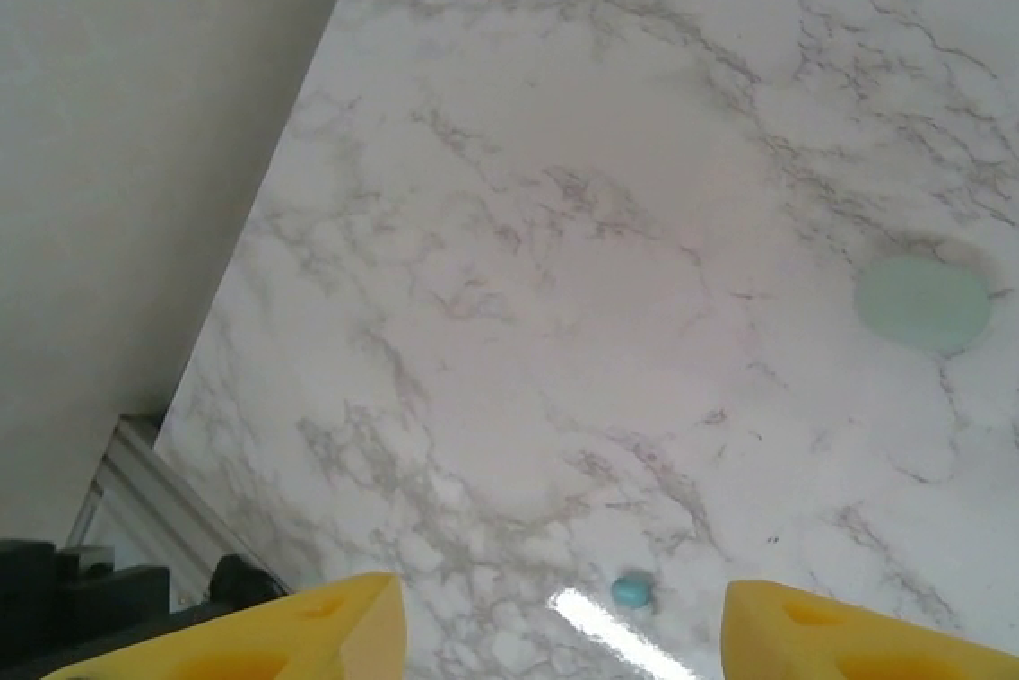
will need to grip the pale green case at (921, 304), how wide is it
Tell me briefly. To fit around the pale green case at (921, 304), the fingers should spread 45 millimetres.
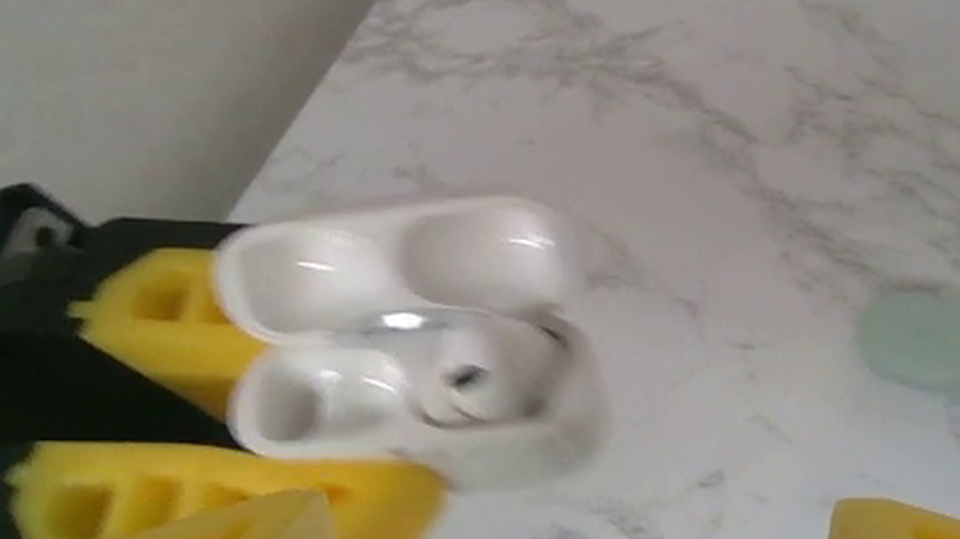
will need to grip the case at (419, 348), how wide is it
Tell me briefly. To fit around the case at (419, 348), the fingers should spread 40 millimetres.
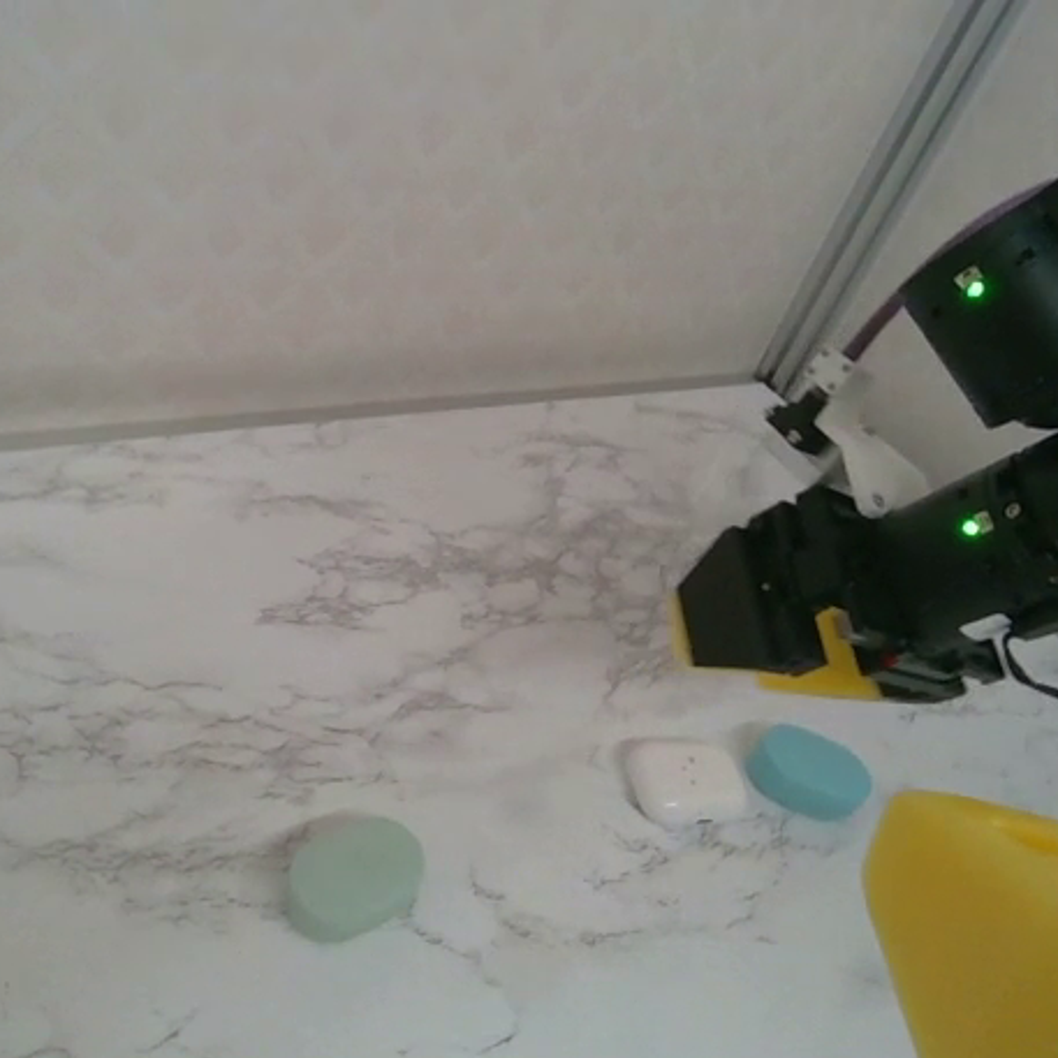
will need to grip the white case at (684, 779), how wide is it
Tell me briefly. To fit around the white case at (684, 779), the fingers should spread 44 millimetres.
